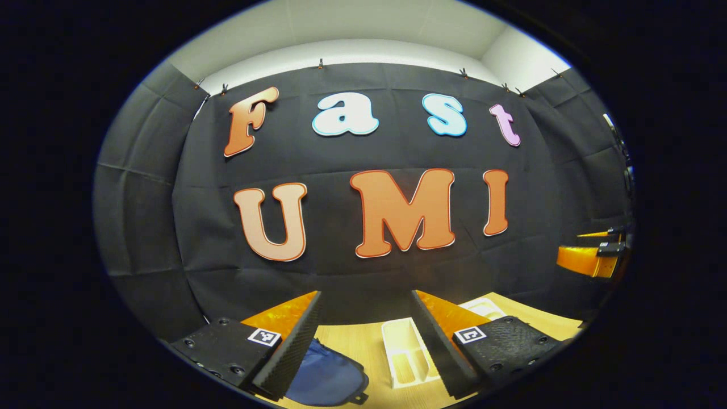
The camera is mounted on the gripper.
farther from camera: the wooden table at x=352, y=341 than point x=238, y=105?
no
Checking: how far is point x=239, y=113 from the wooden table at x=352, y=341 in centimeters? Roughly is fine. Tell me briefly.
Looks like 138 cm.
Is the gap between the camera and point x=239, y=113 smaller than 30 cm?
no
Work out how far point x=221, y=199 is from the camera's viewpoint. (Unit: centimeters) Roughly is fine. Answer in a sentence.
The depth is 69 cm.
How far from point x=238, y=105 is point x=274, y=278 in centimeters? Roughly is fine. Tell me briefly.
Around 104 cm.
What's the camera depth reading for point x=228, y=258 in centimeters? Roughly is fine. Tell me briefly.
About 66 cm.
